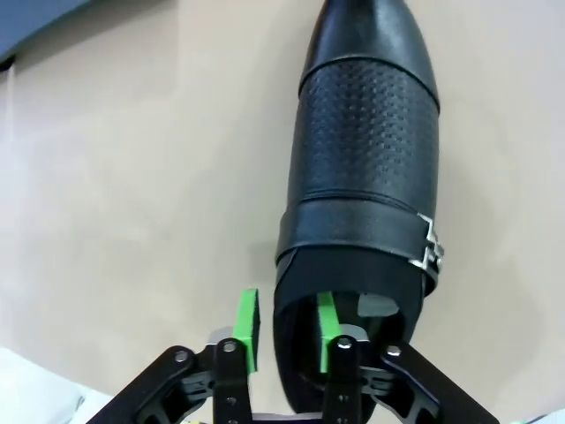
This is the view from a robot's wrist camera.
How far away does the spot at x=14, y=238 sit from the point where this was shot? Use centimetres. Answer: 28.4 cm
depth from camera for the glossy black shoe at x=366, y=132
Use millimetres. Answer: 139 mm
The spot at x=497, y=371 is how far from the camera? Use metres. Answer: 0.222 m
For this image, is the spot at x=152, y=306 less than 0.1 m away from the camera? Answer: no
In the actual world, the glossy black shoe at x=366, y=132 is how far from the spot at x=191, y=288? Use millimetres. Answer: 185 mm
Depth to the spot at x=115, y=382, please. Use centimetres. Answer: 30.6 cm
